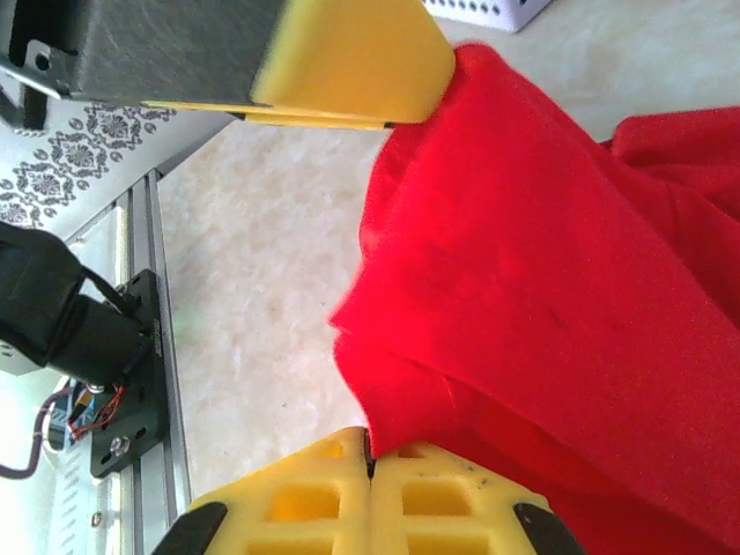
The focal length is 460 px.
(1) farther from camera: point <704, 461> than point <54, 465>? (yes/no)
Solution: No.
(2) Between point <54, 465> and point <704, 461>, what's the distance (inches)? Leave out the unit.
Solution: 17.7
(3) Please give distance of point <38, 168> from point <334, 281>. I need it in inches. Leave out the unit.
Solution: 18.4
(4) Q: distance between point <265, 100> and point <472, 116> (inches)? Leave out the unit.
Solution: 1.7
